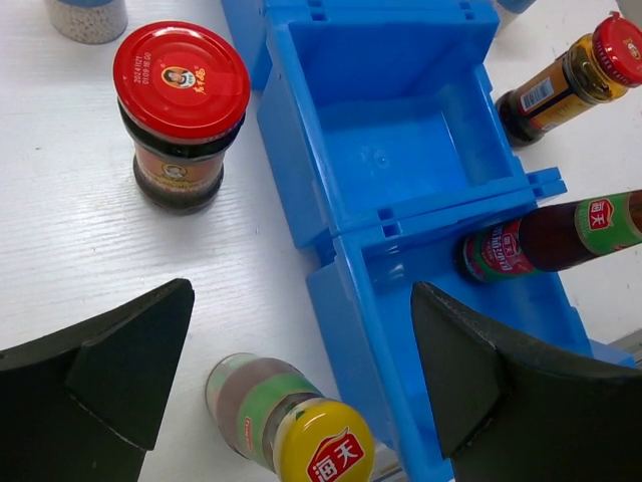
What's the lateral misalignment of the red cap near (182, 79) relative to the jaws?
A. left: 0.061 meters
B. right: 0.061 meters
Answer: A
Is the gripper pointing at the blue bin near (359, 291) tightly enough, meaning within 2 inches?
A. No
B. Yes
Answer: A
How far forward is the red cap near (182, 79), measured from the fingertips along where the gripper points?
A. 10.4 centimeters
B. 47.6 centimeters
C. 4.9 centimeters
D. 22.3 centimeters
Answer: A
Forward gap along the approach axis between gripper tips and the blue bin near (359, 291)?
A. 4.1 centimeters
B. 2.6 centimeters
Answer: A
